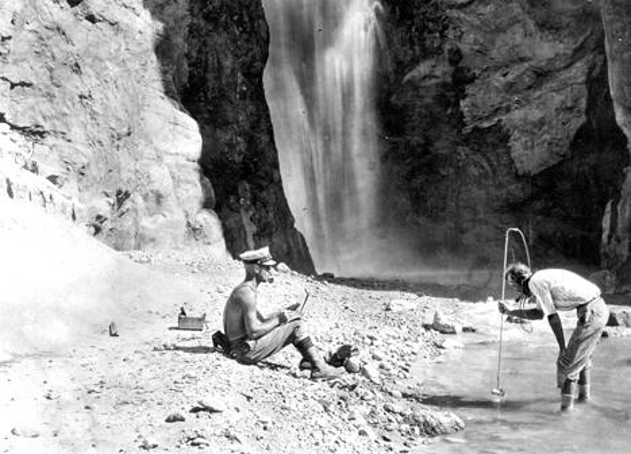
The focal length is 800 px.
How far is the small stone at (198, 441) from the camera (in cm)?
568.0
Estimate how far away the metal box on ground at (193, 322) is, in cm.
1010.9
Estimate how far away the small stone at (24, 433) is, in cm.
572.7
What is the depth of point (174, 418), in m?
6.047
